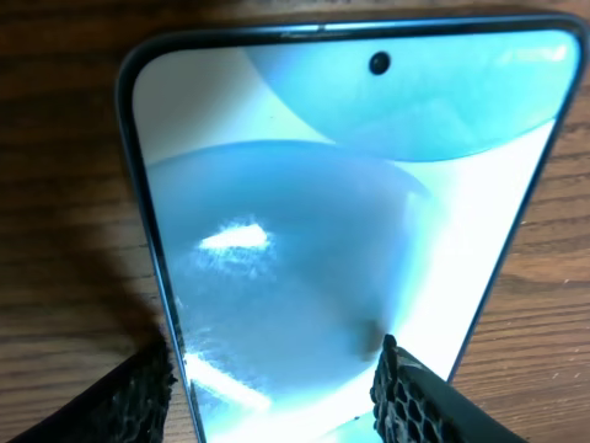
distance left right from fingers to the phone @ x=338, y=143? Roughly is fine. Tell me briefly.

Around 1cm to the right.

How far is the phone @ x=338, y=143 from me, looking through this camera? Roughly is fine. Tell me briefly.

7cm or so.

